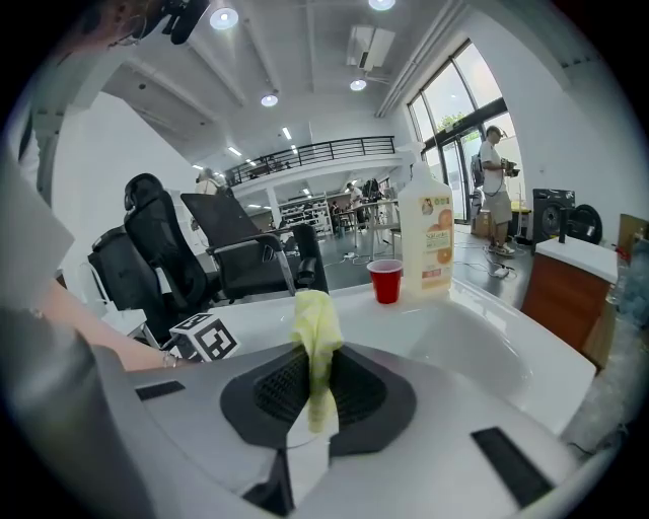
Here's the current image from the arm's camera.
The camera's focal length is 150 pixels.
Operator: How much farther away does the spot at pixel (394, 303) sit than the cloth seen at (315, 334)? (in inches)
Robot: 7.8 inches
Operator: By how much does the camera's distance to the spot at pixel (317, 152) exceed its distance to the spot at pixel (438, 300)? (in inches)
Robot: 180.0 inches
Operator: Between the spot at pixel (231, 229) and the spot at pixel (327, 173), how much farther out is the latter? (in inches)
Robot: 169.5 inches
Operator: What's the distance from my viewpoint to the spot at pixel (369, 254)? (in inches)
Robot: 90.3 inches
